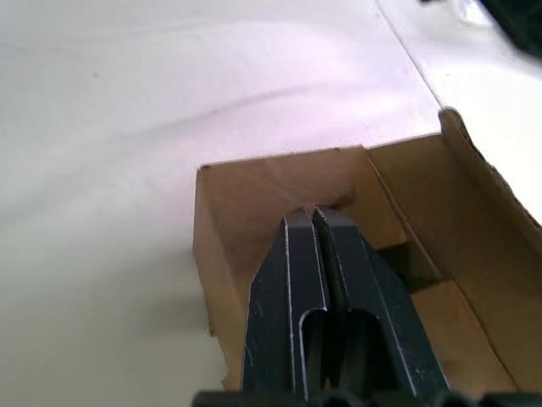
- depth margin pixel (71, 303) over pixel (465, 248): 0.022 meters
- depth margin pixel (445, 77) over pixel (503, 362): 0.195 meters
- depth margin pixel (417, 104) over pixel (522, 348): 0.165 meters
- distance camera to pixel (484, 176): 0.101 meters
- estimated 3D distance, pixel (465, 248) to pixel (71, 303): 0.136 meters
- est. distance pixel (503, 362) to pixel (445, 77): 0.261 meters
- direct distance pixel (417, 104)–pixel (522, 348): 0.204 meters
